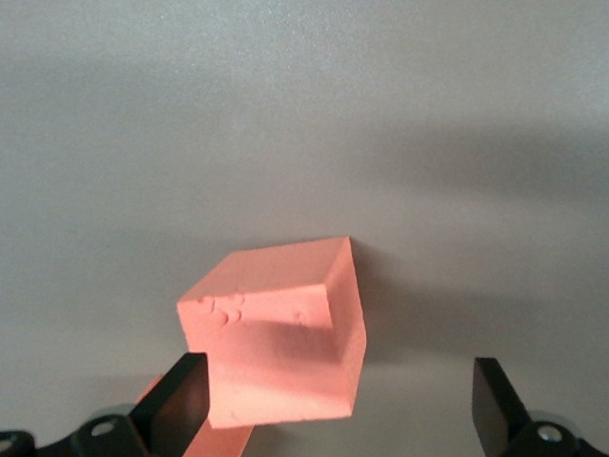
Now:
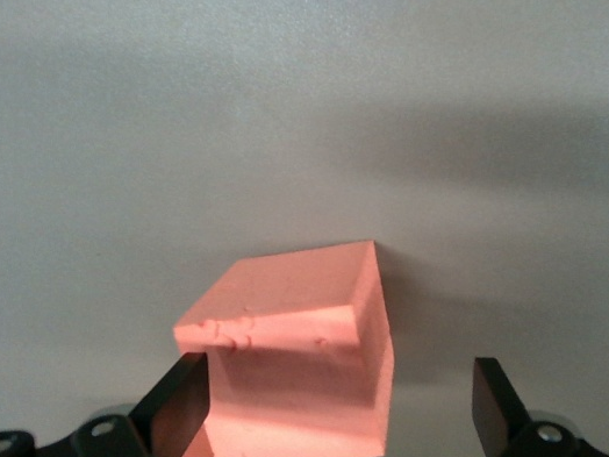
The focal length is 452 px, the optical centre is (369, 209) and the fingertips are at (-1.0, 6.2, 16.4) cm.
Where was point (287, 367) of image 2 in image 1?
[270, 336]
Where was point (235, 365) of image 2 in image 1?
[227, 334]
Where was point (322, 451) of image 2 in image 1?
[299, 411]
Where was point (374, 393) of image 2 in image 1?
[344, 360]
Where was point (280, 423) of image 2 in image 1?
[264, 386]
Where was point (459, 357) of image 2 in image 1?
[424, 338]
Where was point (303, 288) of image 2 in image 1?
[286, 273]
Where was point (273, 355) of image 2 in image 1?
[259, 326]
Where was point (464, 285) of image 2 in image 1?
[428, 276]
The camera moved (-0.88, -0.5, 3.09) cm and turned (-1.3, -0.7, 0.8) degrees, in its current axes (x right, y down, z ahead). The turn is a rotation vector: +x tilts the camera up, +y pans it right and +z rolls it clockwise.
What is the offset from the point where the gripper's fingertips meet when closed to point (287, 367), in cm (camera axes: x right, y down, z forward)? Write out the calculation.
Same point in image 1: (270, 336)
Lens distortion: small
Without the rotation = (270, 336) rotated by (1.3, 0.7, -0.8) degrees = (278, 326)
Parallax in y = 326 - 367 = -41 px
Pixels from centre = 326 - 209 = 117 px
Depth = (focal length × move down - pixels from centre × move ahead) / parallax = (452 × (-0.5) - 117 × 3.09) / (-41) = (-226 - 361.53) / (-41) = -587.53 / (-41) = 14.3 cm
Right of the camera = (x - centre x) × depth / focal length = (287 - 369) × 14.3 / 452 = -2.6 cm
Down from the camera = (y - centre y) × depth / focal length = (367 - 209) × 14.3 / 452 = 5.0 cm
Offset = (right, down, depth) - fingertips = (-2.6, 5.0, 14.3) - (-1.0, 6.2, 16.4) = (-1.6, -1.2, -2.1) cm
Between the fingers? maybe
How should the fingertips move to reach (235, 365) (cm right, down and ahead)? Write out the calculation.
Same point in image 1: (227, 334)
Lens distortion: small
Without the rotation = (227, 334) rotated by (1.3, 0.7, -0.8) degrees = (236, 324)
Parallax in y = 324 - 365 = -41 px
Pixels from centre = 324 - 209 = 115 px
Depth = (focal length × move down - pixels from centre × move ahead) / parallax = (452 × (-0.5) - 115 × 3.09) / (-41) = (-226 - 355.35) / (-41) = -581.35 / (-41) = 14.2 cm
Right of the camera = (x - centre x) × depth / focal length = (235 - 369) × 14.2 / 452 = -4.2 cm
Down from the camera = (y - centre y) × depth / focal length = (365 - 209) × 14.2 / 452 = 4.9 cm
Offset = (right, down, depth) - fingertips = (-4.2, 4.9, 14.2) - (-1.0, 6.2, 16.4) = (-3.2, -1.3, -2.2) cm
Between the fingers? maybe
